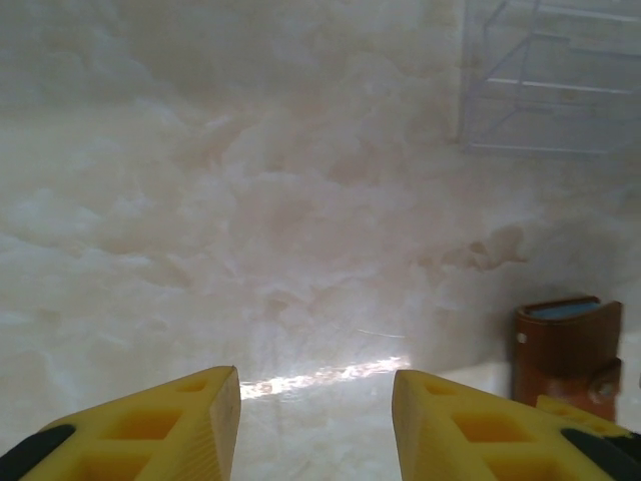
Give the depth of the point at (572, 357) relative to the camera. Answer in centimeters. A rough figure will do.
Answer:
About 25 centimeters
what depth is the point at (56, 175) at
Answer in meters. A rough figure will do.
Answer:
About 0.20 meters
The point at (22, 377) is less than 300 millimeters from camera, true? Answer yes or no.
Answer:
Yes
